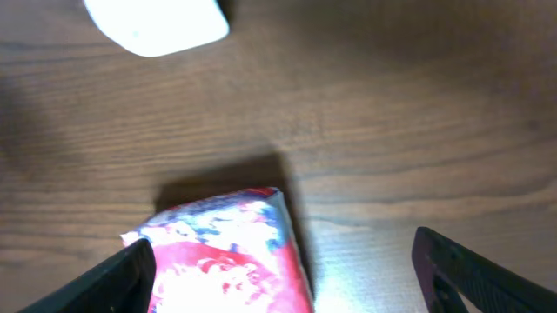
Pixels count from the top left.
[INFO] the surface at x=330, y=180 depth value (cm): 24.8
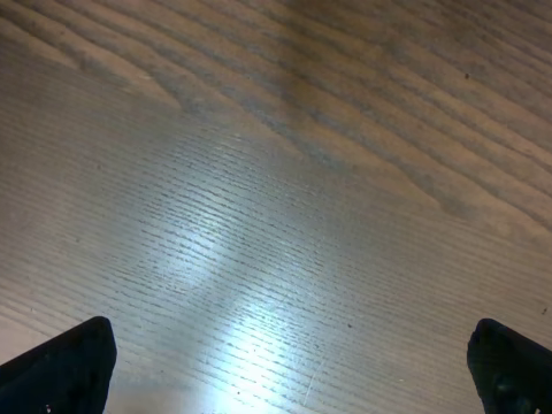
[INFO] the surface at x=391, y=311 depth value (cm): 24.0
